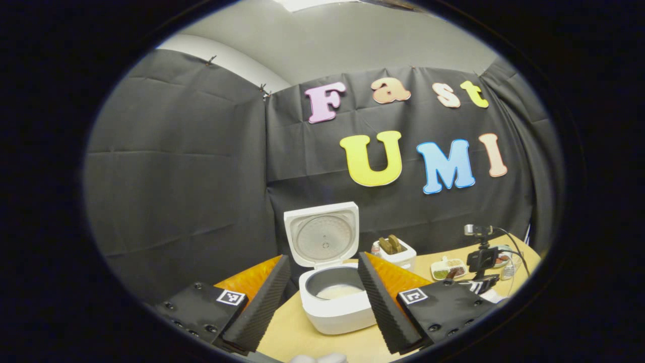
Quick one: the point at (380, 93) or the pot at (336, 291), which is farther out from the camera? The point at (380, 93)
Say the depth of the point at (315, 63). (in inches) ~76.0 inches
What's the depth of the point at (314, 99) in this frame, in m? ~1.057 metres
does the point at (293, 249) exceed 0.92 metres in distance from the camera No
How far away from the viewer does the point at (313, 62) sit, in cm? ~190.5 centimetres
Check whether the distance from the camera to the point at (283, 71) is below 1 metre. No
